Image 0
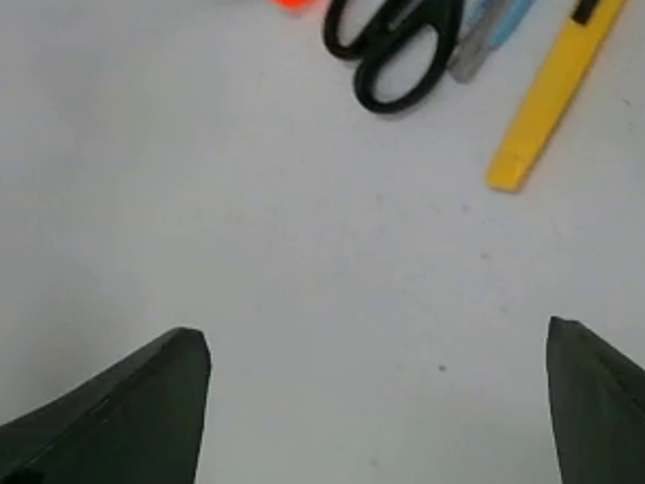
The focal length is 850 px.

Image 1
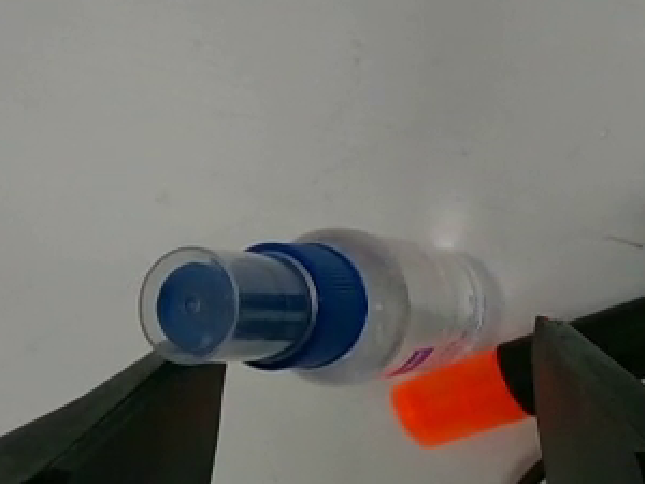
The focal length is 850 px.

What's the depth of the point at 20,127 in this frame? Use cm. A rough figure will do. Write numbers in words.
Thirty-two centimetres
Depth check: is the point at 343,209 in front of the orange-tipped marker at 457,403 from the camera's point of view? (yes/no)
No
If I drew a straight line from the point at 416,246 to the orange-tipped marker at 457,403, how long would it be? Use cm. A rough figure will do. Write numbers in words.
Four centimetres
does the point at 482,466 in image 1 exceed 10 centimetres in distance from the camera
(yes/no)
Yes
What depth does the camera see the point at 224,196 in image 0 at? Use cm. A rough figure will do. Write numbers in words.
Forty-two centimetres
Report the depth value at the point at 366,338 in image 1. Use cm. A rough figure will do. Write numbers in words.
Fifteen centimetres
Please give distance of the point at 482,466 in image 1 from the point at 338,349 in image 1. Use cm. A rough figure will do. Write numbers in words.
Eleven centimetres
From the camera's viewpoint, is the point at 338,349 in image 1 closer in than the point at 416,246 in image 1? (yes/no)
Yes
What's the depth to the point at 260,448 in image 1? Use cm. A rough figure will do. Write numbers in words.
Twenty-seven centimetres
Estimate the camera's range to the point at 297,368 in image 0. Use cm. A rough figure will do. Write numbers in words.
Thirty-nine centimetres
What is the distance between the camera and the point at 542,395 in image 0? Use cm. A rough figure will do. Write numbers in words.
Thirty centimetres
